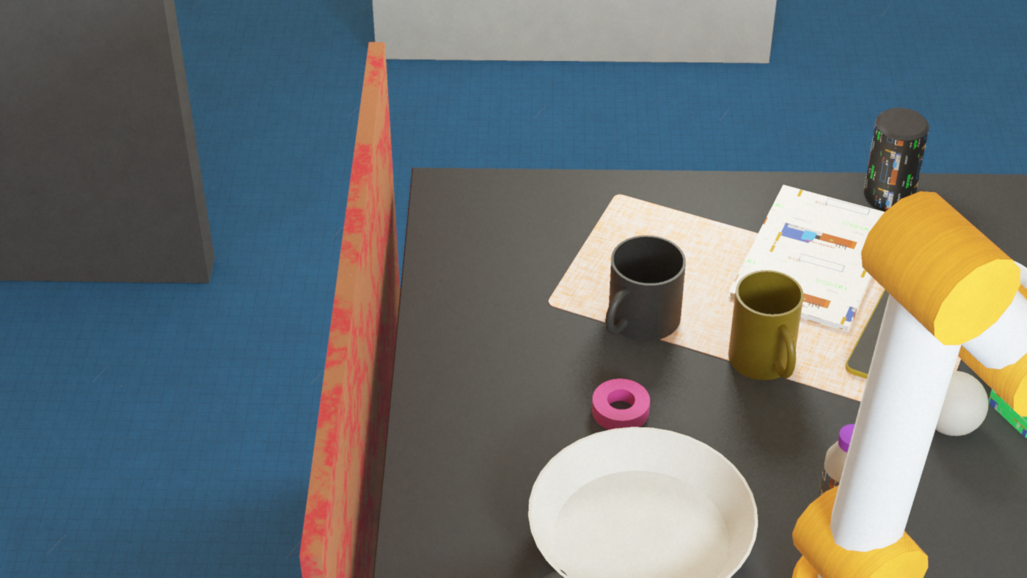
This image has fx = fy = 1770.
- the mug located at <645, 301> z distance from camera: 2.05 m
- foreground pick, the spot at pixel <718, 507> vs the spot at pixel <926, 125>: The spot at pixel <718, 507>
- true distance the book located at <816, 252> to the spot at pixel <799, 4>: 1.61 m
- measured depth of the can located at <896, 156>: 2.21 m
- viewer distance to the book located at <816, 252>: 2.20 m
